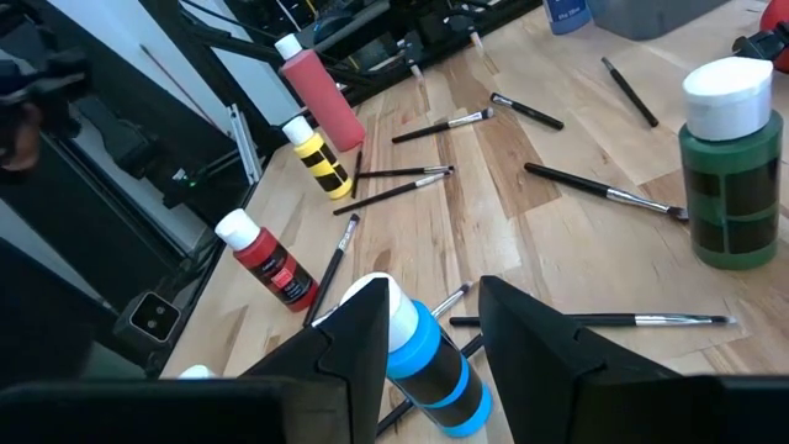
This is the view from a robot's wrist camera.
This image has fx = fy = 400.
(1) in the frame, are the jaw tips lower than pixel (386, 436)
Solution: No.
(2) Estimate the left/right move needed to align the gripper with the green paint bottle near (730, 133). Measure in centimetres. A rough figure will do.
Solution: Right 12 centimetres.
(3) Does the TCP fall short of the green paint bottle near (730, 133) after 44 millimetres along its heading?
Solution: Yes.
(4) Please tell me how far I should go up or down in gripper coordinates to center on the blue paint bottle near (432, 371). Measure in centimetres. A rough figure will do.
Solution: Down 7 centimetres.
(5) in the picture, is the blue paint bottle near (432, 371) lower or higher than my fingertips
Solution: Lower.
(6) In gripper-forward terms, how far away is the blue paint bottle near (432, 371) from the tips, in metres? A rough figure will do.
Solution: 0.04 metres.
